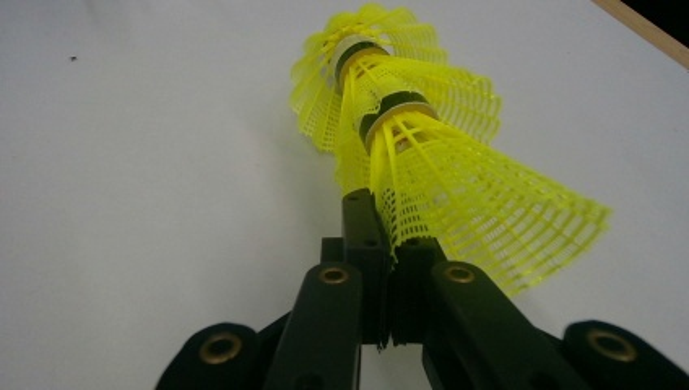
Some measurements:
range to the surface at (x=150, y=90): 16.5cm
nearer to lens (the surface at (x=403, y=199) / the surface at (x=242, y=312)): the surface at (x=403, y=199)
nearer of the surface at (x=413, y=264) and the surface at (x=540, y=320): the surface at (x=413, y=264)
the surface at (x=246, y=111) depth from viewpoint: 16.8cm
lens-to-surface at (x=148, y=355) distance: 10.7cm
